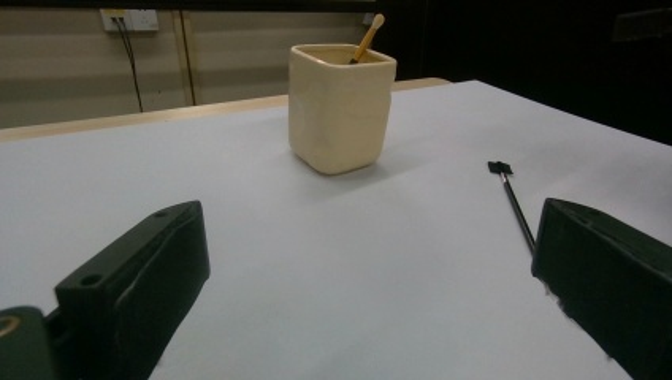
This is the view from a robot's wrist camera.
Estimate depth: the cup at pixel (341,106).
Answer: It's 30.0 centimeters away.
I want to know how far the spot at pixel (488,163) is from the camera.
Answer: The camera is 39.7 centimeters from the spot at pixel (488,163).
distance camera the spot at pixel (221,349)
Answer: Close to 18.8 centimeters.
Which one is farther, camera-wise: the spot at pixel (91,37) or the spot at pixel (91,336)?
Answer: The spot at pixel (91,37), by depth.
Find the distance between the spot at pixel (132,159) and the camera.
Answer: 34.3 centimeters.
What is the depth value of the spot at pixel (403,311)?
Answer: Close to 21.9 centimeters.
